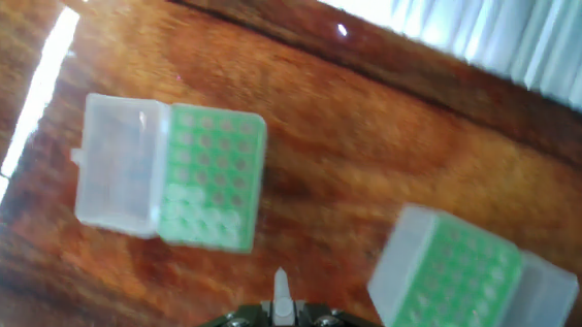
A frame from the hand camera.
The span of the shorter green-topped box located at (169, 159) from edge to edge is 12.2cm.
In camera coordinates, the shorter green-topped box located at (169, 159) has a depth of 43.0cm.
